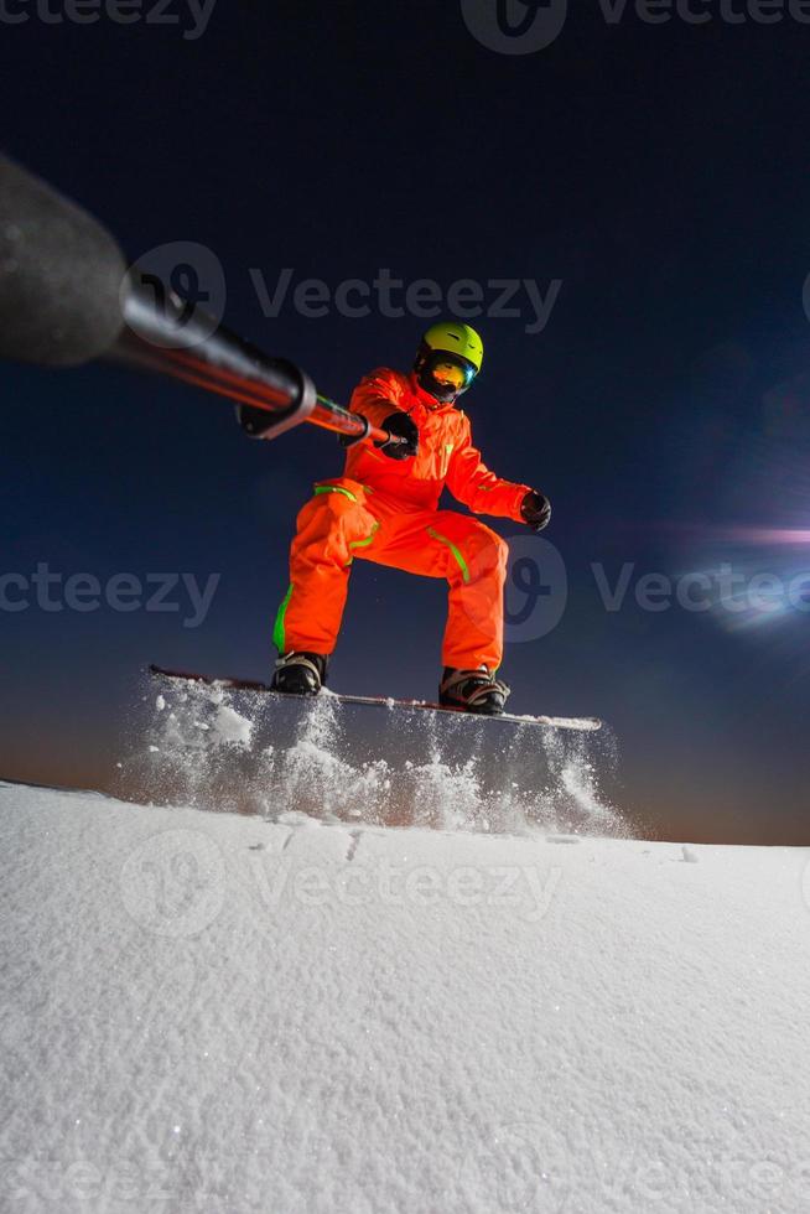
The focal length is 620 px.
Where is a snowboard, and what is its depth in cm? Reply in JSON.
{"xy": [383, 701], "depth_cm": 192.9}
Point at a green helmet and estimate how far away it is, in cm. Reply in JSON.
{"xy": [448, 359], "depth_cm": 214.8}
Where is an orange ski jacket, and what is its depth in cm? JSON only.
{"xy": [431, 454], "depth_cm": 220.5}
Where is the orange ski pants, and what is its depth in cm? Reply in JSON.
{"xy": [394, 546], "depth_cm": 216.6}
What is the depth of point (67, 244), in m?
0.65
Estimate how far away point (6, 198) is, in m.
0.62
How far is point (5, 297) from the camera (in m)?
0.64
